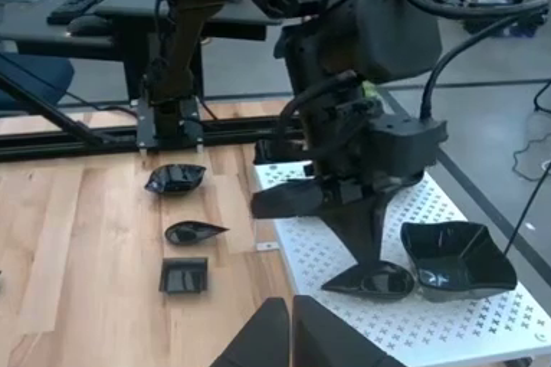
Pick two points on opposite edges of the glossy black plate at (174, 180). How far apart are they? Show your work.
Actual size: about 8.8 cm
Opposite edges: (148, 179), (202, 179)
Size in the image = 202 - 148 = 54 px
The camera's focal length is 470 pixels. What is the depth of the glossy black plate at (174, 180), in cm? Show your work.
Depth = focal length * actual size / size in the image = 470 * 8.8 / 54 = 76.6 cm
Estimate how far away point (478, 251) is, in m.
0.438
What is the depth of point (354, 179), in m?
0.386
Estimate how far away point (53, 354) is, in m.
0.545
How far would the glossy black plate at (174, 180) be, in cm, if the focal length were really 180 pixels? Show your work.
Depth = focal length * actual size / size in the image = 180 * 8.8 / 54 = 29.3 cm
